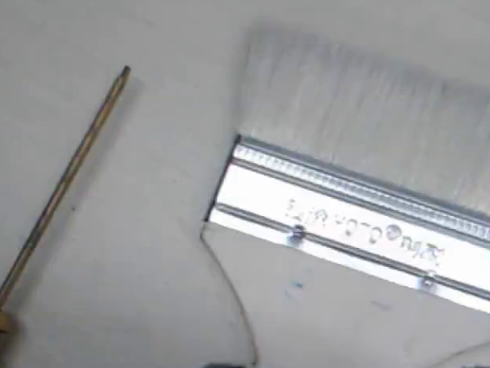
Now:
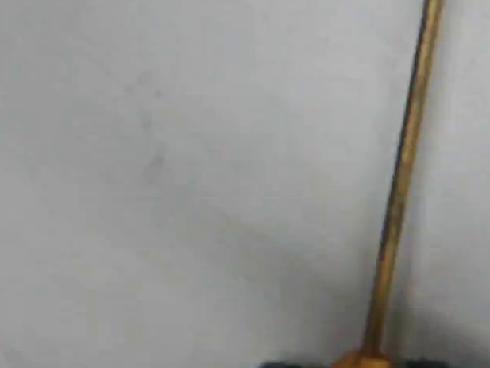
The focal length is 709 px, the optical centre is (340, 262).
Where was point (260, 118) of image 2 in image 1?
out of view
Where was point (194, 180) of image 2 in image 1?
out of view
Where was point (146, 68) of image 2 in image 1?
out of view
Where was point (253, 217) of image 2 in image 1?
out of view
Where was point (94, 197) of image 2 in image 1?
out of view
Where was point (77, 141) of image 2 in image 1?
out of view
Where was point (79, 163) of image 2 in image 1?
out of view
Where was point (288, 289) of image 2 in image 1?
out of view
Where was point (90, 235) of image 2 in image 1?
out of view
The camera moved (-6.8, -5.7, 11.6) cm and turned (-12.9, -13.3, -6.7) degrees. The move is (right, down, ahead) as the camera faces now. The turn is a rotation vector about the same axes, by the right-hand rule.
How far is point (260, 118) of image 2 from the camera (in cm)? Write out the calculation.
Same point in image 1: out of view, so can't triangulate
Estimated depth ~ 11.8 cm
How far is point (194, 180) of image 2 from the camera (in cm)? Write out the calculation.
Same point in image 1: out of view, so can't triangulate
Estimated depth ~ 12.1 cm
